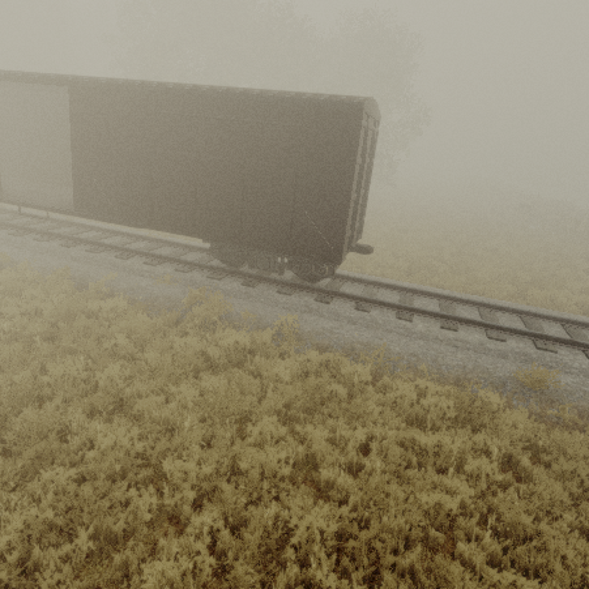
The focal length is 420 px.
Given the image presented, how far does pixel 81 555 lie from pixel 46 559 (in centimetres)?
33

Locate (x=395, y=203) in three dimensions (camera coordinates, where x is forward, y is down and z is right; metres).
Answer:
(32.65, -7.29, 7.90)

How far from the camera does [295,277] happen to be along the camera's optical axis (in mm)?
12277

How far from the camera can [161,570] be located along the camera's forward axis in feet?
13.9

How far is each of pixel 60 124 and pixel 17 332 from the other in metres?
9.98

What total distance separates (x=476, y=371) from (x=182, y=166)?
8360 mm

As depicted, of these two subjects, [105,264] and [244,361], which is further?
[105,264]

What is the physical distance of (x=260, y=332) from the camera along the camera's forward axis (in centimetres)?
891

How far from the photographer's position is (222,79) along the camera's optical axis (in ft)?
97.8

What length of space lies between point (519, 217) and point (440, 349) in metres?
27.2

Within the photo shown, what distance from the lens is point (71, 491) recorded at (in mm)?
4766

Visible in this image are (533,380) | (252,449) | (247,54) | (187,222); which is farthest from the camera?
(247,54)

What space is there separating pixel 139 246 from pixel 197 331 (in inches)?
228

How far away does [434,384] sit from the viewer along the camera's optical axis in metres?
8.53

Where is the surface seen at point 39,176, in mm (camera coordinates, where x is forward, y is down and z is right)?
(16020, -4678, -10070)

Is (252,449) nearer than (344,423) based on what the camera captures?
Yes

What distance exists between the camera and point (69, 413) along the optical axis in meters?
6.35

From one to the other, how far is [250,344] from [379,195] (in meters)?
31.8

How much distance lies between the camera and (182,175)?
34.7 ft

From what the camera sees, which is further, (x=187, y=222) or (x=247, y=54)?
(x=247, y=54)

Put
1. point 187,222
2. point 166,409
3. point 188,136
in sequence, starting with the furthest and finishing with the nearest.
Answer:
point 187,222
point 188,136
point 166,409

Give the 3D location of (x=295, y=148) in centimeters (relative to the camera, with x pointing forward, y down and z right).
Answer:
(950, -342, 3)
